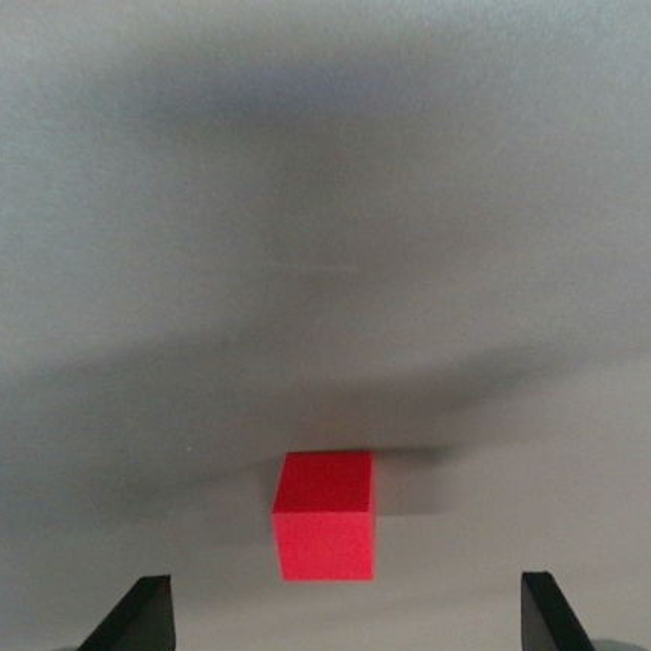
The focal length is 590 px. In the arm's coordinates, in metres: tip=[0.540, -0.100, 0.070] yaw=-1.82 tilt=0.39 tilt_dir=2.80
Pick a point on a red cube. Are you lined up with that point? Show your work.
Red cube: at (324, 512)
Spot straight below the gripper: (364, 428)
Error right in the picture ≈ -0.013 m
Error up in the picture ≈ -0.014 m
Picture right, in the arm's axes = (cos(yaw), sin(yaw)) = (cos(-1.82), sin(-1.82)) = (-0.247, -0.969)
Picture up, in the arm's axes = (-sin(yaw), cos(yaw)) = (0.969, -0.247)
Move = error right × picture right + error up × picture up = -0.013 × (-0.247, -0.969) + (-0.014) × (0.969, -0.247) = (-0.010, 0.016) m
Target = tip + move = (0.540, -0.100) + (-0.010, 0.016) = (0.530, -0.084) m
Distance to move = √((-0.010)² + 0.016²) = 0.019 m
Lined up (within 0.02 m)? 0.019 < 0.02, so yes
